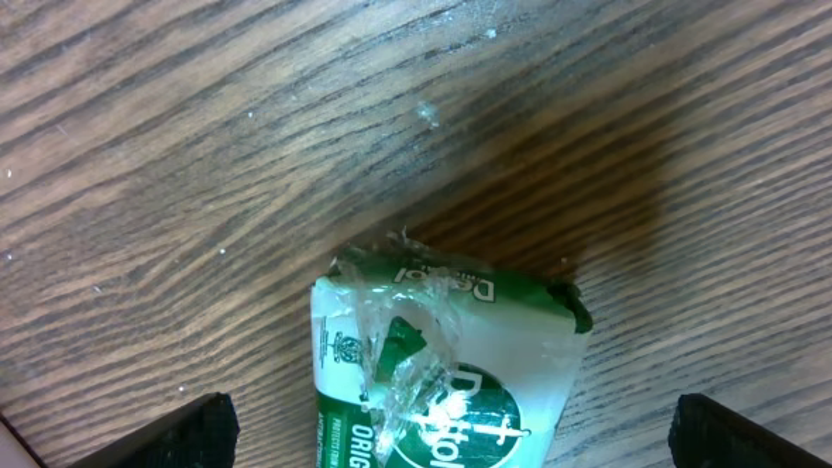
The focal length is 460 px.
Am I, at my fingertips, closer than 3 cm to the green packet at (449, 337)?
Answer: Yes.
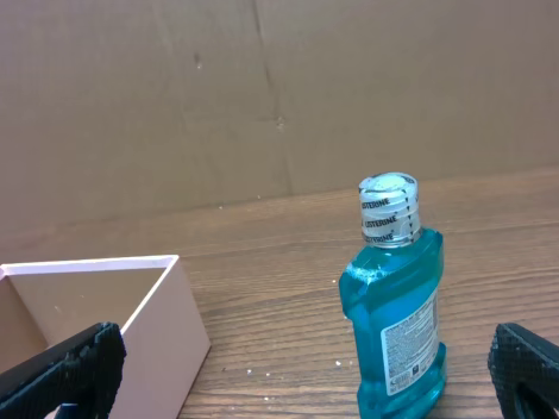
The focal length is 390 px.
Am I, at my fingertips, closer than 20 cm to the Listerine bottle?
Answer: Yes.
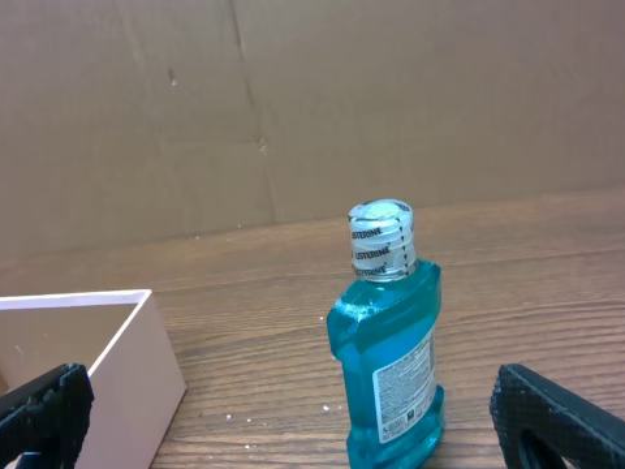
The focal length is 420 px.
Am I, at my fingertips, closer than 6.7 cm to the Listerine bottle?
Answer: No.
